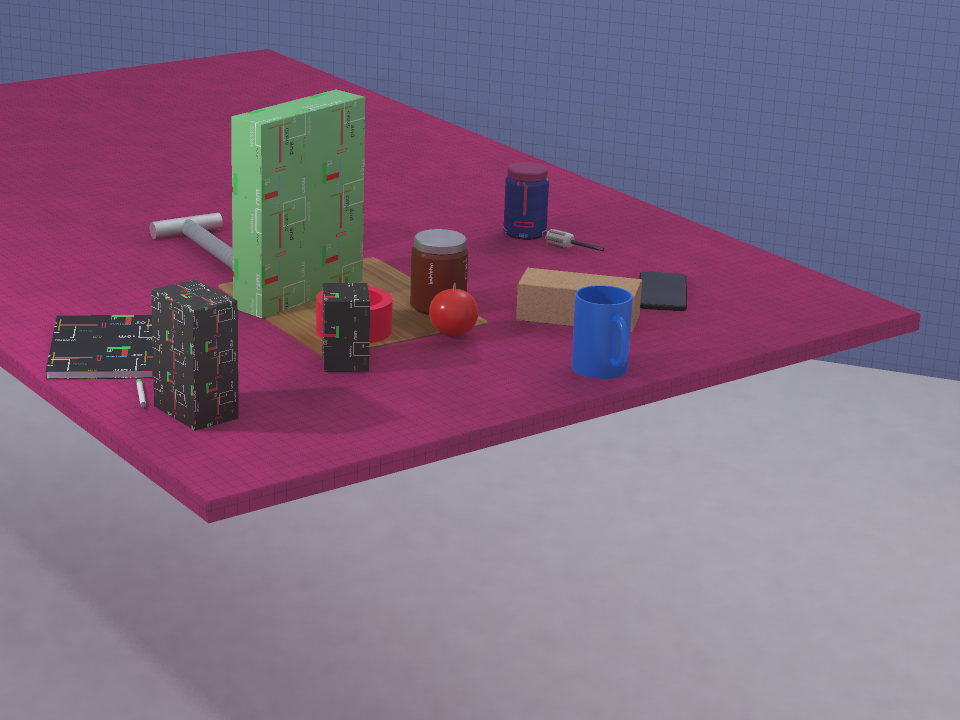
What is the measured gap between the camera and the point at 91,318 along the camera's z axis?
2895 mm

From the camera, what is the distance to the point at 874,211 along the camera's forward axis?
5093mm

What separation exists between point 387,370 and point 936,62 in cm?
253.9

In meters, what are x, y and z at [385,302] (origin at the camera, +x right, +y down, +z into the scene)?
(-0.128, -0.078, 2.882)

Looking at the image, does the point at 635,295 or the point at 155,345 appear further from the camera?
the point at 635,295

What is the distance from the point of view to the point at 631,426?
484.7 centimetres

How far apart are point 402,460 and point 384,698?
4.074 feet

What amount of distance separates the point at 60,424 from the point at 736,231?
1702 mm

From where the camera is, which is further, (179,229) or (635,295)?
(179,229)

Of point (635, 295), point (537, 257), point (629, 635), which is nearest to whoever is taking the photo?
point (635, 295)

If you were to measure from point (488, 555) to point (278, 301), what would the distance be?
138.3 centimetres

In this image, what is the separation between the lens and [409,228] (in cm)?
334.0

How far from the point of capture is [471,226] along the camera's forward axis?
3.360m

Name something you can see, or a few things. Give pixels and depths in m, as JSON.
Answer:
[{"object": "screwdriver", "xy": [566, 240], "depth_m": 3.260}, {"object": "jar", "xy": [437, 266], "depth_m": 2.943}]

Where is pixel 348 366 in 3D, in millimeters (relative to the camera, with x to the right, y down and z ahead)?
(-172, 8, 2771)

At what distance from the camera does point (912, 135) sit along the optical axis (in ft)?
16.407

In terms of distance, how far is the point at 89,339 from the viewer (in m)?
2.823

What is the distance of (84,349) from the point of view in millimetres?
2790
